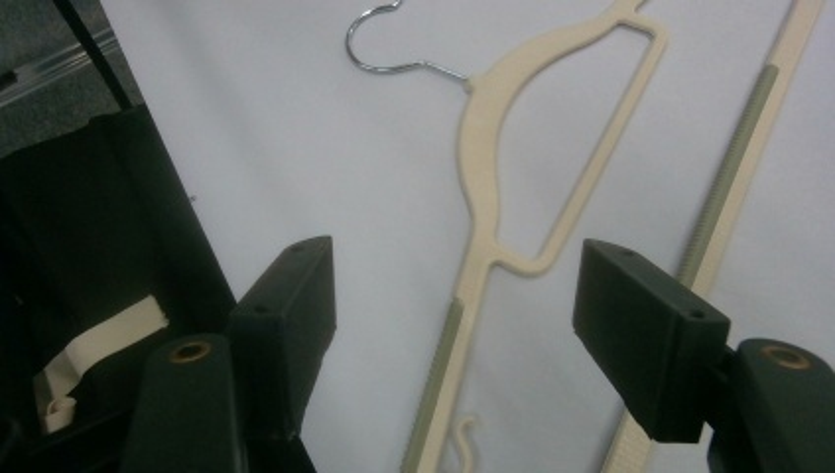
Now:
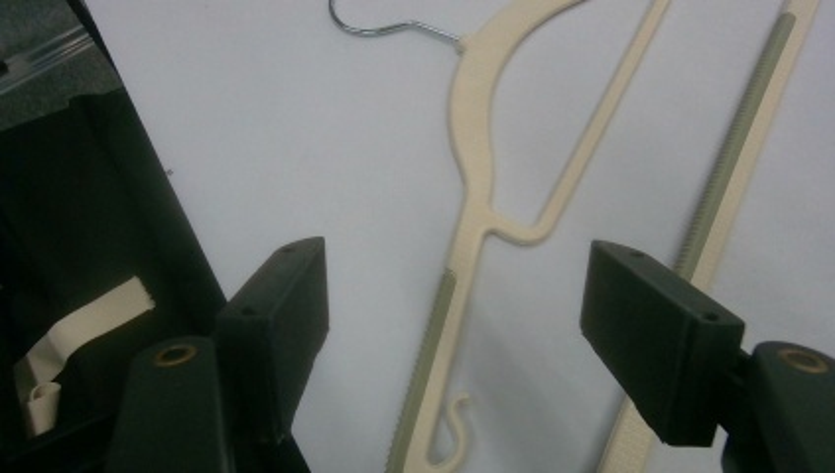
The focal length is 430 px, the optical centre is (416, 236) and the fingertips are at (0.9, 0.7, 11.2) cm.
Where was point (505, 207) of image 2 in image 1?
[509, 241]
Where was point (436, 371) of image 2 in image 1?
[444, 395]
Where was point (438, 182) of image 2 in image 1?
[446, 215]
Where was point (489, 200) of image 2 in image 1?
[495, 233]
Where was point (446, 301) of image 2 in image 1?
[454, 328]
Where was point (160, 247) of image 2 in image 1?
[175, 266]
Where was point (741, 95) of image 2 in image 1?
[730, 138]
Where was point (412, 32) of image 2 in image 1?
[423, 71]
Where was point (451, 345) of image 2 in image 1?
[459, 371]
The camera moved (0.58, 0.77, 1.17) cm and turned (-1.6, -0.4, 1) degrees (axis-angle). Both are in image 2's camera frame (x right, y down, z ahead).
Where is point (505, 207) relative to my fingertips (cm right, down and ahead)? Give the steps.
Match in image 1: (509, 241)
Lens distortion: small
Without the rotation = (509, 241) rotated by (1.6, 0.4, -1) degrees = (512, 227)
Disparity in y = 227 - 207 = 20 px
Pixels from centre = 227 - 236 = -9 px
Depth = (focal length * move down - pixels from centre * move ahead) / disparity = (430 * 0.77 - (-9) * 1.17) / 20 = (331.1 - (-10.53)) / 20 = 341.63 / 20 = 17.1 cm
Right of the camera = (x - centre x) * depth / focal length = (505 - 416) * 17.1 / 430 = 3.5 cm
Down from the camera = (y - centre y) * depth / focal length = (207 - 236) * 17.1 / 430 = -1.2 cm
Offset = (right, down, depth) - fingertips = (3.5, -1.2, 17.1) - (0.9, 0.7, 11.2) = (2.6, -1.9, 5.9) cm
Between the fingers? no
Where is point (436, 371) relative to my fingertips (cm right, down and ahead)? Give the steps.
Match in image 1: (444, 395)
Lens distortion: small
Without the rotation = (444, 395) rotated by (1.6, 0.4, -1) degrees = (449, 381)
Disparity in x = 449 - 436 = 13 px
Pixels from centre = 449 - 416 = 33 px
Depth = (focal length * move right - pixels from centre * move ahead) / disparity = (430 * 0.58 - 33 * 1.17) / 13 = (249.4 - 38.61) / 13 = 210.79 / 13 = 16.2 cm
Right of the camera = (x - centre x) * depth / focal length = (436 - 416) * 16.2 / 430 = 0.8 cm
Down from the camera = (y - centre y) * depth / focal length = (371 - 236) * 16.2 / 430 = 5.1 cm
Offset = (right, down, depth) - fingertips = (0.8, 5.1, 16.2) - (0.9, 0.7, 11.2) = (-0.1, 4.4, 5.0) cm
Between the fingers? no
